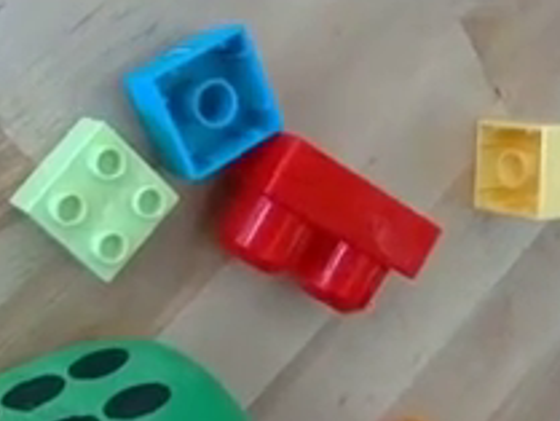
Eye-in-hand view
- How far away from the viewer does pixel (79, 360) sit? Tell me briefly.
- I'd estimate 235 mm.
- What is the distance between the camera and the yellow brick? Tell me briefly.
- Its depth is about 305 mm.
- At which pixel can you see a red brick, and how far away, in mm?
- (328, 223), 256 mm
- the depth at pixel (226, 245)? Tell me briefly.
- Pixel (226, 245) sits about 259 mm away.
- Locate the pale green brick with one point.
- (97, 194)
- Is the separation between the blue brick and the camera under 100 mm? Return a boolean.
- False
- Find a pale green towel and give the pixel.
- I can't answer that: there isn't a pale green towel in the photo.
